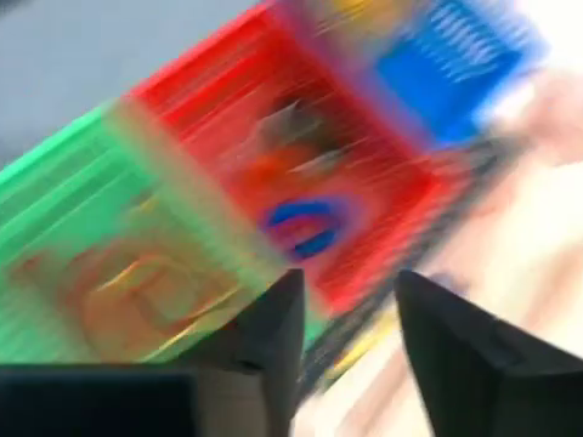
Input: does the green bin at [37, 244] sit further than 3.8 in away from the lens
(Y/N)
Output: Y
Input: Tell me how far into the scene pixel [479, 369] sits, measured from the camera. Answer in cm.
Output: 6.0
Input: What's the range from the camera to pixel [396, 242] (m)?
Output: 0.200
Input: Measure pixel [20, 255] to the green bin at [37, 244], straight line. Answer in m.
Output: 0.009
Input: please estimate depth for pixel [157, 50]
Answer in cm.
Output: 41.4
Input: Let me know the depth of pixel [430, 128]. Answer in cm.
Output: 27.3
